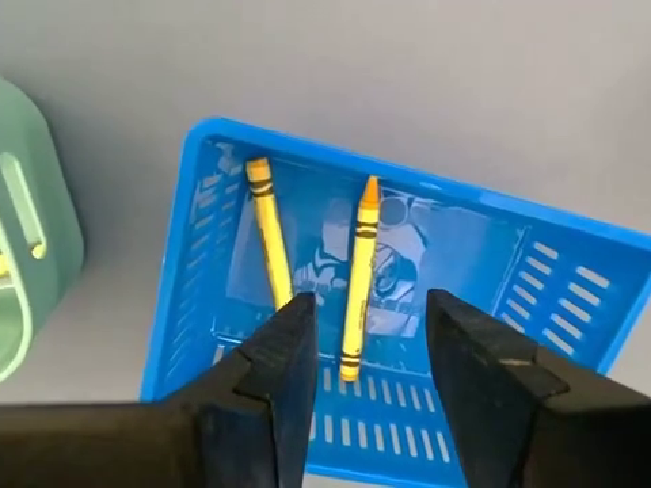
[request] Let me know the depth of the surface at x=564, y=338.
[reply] About 16 cm from the camera.
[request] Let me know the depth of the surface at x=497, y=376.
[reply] About 7 cm from the camera.
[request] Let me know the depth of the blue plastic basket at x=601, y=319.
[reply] About 15 cm from the camera.
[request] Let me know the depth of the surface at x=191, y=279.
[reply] About 15 cm from the camera.
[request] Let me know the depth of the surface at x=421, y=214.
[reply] About 19 cm from the camera.
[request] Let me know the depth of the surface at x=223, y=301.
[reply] About 19 cm from the camera.
